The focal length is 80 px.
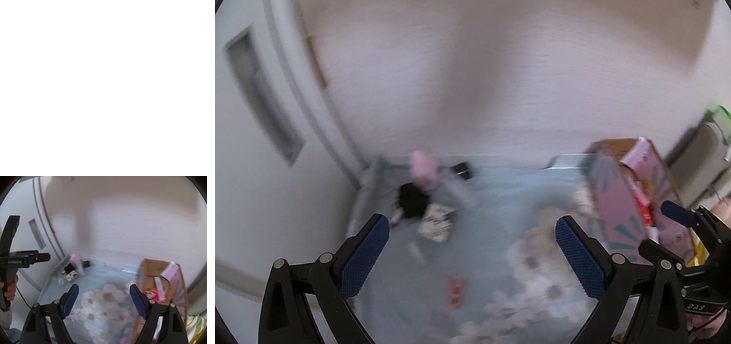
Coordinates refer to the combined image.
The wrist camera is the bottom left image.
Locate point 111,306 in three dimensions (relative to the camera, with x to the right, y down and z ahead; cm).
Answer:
(2.9, 16.8, 27.4)

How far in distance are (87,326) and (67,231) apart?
1.437 ft

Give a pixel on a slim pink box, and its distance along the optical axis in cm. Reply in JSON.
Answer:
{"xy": [159, 288], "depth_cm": 22.6}

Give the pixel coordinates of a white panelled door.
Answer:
[26,227]

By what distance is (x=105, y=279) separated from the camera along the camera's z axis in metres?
0.37

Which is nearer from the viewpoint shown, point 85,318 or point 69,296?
point 69,296

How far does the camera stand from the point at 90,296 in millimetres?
315

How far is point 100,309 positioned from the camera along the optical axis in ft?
0.88

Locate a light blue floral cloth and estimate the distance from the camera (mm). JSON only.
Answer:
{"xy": [103, 298], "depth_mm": 302}

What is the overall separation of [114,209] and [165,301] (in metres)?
0.37

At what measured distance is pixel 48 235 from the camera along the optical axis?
36.1cm

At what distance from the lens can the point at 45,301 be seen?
29.9 cm

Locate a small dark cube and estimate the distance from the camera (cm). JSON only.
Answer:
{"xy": [86, 264], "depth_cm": 43.1}

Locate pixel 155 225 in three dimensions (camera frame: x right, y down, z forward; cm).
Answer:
(16.3, -11.9, 19.5)

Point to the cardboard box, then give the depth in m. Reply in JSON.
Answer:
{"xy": [152, 269], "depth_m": 0.297}

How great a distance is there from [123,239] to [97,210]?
0.469 ft

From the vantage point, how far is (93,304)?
288mm

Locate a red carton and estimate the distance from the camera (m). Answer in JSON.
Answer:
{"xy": [151, 294], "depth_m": 0.206}

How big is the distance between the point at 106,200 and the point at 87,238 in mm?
188

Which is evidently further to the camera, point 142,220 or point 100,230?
point 100,230

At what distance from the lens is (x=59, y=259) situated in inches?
19.11

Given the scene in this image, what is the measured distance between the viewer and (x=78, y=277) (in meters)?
0.40

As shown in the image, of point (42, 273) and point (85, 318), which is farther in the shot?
point (42, 273)
